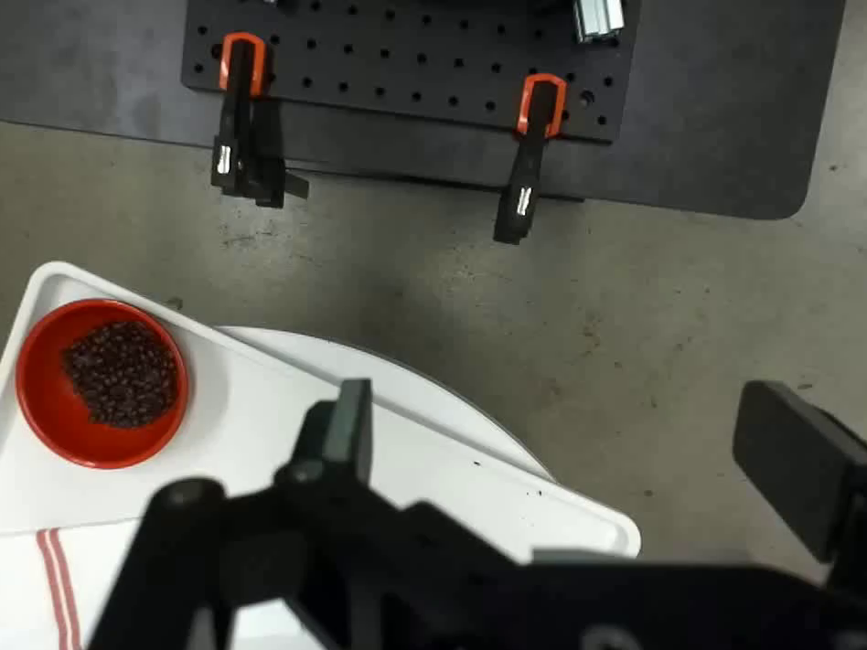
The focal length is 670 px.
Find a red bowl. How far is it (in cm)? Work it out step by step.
Position in the image: (101, 446)
Edges: (101, 299), (101, 468)
Apparent size = 468 - 299 = 169 px
Physical size ≈ 16.3 cm
Distance = focal length * physical size / apparent size = 670 * 16.3 / 169 = 64.6 cm
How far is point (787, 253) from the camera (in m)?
1.379
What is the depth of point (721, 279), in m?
1.394
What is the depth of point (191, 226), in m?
1.427
